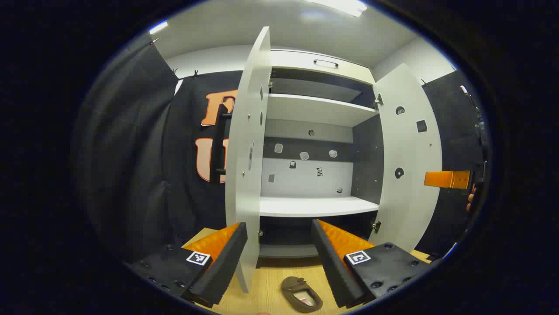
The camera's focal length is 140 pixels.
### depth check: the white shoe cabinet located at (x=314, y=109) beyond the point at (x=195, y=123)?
no

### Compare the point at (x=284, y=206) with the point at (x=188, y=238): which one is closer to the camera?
The point at (x=284, y=206) is the nearer one.

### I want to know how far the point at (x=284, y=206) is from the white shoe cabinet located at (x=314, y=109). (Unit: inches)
Around 19.3 inches, point to point.

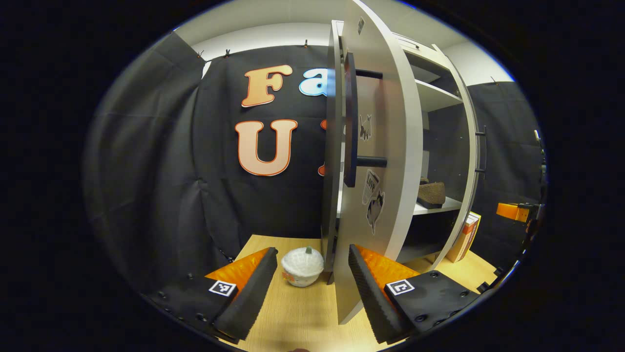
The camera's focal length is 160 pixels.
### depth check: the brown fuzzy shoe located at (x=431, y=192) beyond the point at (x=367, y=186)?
yes

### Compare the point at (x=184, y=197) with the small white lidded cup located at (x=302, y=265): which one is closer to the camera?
The small white lidded cup located at (x=302, y=265) is the nearer one.

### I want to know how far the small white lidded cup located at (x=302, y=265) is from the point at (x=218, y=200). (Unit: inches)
Around 25.6 inches, point to point.

